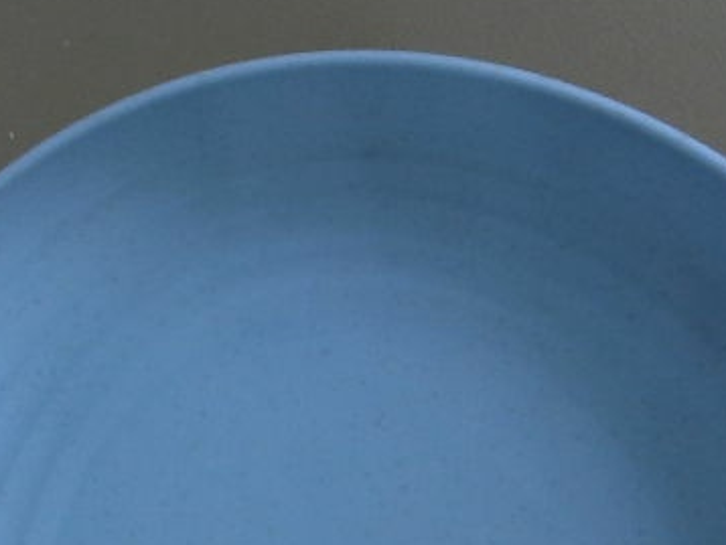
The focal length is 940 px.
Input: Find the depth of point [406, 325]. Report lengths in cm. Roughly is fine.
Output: The depth is 19 cm.
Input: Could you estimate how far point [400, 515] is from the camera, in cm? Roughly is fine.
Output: Roughly 18 cm.
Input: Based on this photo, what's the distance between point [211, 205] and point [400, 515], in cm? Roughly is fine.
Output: Roughly 7 cm.
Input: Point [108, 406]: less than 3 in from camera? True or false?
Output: False
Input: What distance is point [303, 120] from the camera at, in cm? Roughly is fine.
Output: Its depth is about 17 cm.
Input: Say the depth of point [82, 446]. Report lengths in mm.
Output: Approximately 196 mm.
